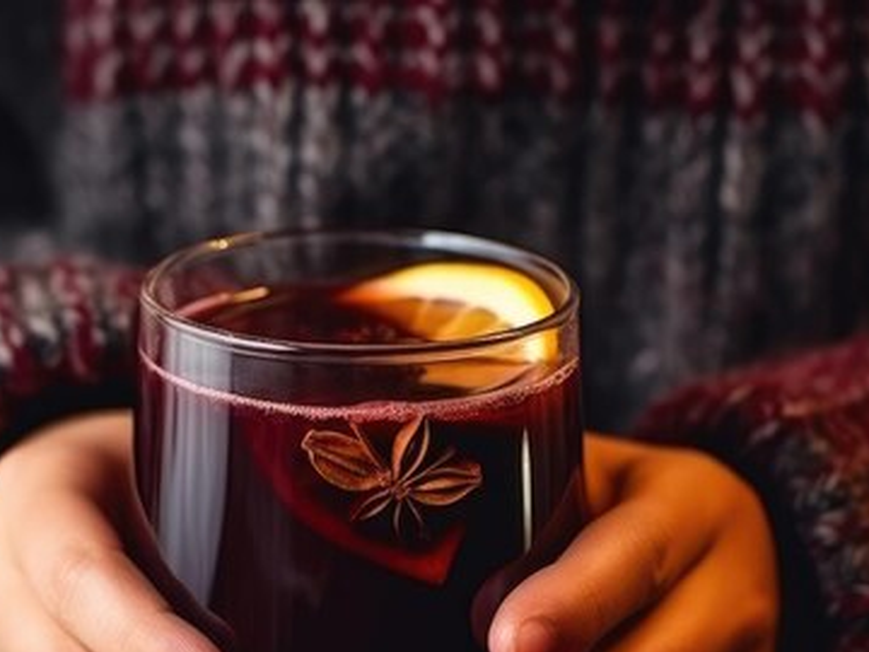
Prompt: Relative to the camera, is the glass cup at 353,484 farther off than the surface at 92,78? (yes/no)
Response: No

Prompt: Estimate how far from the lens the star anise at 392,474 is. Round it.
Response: Close to 40 cm.

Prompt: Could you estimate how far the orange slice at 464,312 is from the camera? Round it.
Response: Roughly 45 cm.

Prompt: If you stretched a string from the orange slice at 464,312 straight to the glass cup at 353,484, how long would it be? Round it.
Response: Looks like 6 cm.

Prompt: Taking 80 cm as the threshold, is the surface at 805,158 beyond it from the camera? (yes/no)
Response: No

